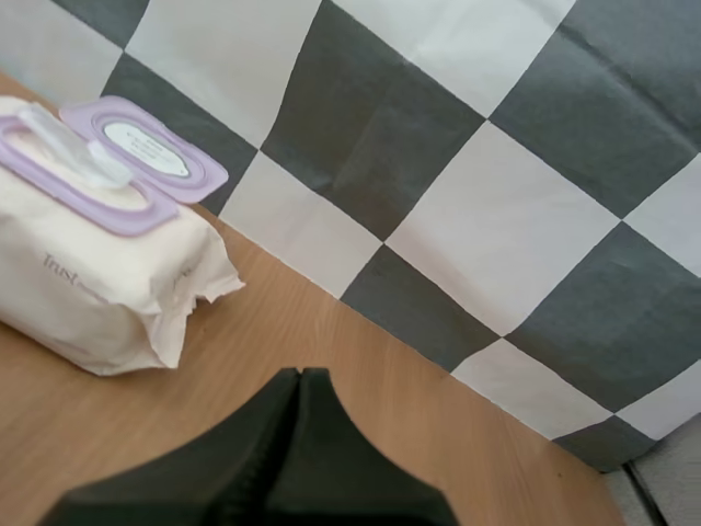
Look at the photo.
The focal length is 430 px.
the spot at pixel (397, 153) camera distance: 14.8 inches.
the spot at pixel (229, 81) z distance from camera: 15.5 inches.
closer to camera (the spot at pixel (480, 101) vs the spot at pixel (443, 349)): The spot at pixel (480, 101).
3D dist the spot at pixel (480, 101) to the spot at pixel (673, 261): 9.1 inches.
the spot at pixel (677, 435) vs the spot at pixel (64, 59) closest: The spot at pixel (64, 59).
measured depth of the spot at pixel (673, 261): 15.0 inches.
